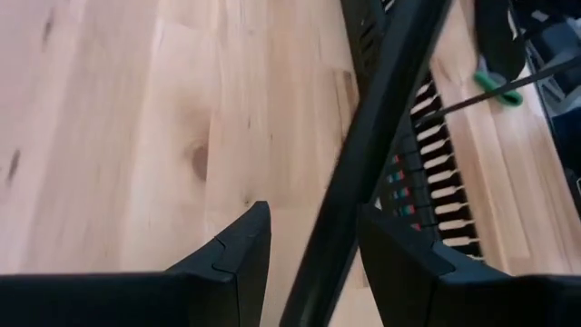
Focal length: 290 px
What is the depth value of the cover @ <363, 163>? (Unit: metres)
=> 0.110 metres
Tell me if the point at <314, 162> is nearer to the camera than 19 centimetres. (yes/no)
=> No
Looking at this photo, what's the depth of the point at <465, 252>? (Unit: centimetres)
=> 23.7 centimetres
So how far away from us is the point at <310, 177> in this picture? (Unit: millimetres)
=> 232 millimetres
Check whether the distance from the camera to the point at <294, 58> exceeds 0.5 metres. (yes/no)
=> No
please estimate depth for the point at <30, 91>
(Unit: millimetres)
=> 167 millimetres
